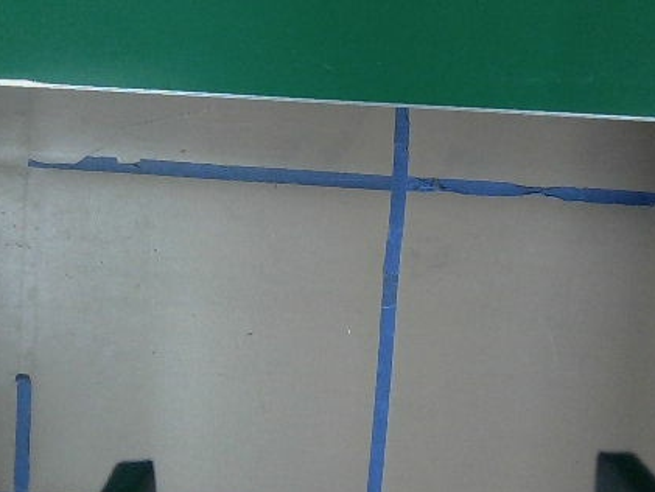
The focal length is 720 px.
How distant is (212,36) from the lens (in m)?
0.403

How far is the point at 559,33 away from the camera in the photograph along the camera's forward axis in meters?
0.405

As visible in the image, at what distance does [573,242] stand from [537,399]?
4.39 inches

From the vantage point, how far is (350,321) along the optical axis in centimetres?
49.9

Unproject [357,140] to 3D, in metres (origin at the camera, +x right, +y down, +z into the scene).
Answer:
(0.020, -0.070, 0.483)

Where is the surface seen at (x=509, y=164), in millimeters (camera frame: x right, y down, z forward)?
(122, -55, 486)

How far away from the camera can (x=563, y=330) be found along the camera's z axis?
0.501m

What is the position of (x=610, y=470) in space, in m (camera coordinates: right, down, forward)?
(0.054, 0.043, 0.140)

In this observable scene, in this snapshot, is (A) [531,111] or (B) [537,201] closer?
(A) [531,111]

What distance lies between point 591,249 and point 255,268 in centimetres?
22.8

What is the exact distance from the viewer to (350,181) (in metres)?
0.486

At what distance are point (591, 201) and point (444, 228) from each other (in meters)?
0.101

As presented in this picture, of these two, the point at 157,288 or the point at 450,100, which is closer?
the point at 450,100

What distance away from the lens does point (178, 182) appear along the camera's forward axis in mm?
485

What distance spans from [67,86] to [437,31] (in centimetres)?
21.2

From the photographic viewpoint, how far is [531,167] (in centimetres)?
48.7

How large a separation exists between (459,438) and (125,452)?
0.764 feet

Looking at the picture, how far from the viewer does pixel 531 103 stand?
40.8cm

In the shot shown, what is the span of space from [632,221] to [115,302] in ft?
1.165

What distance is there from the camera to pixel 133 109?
0.478 m

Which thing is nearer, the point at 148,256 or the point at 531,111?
the point at 531,111
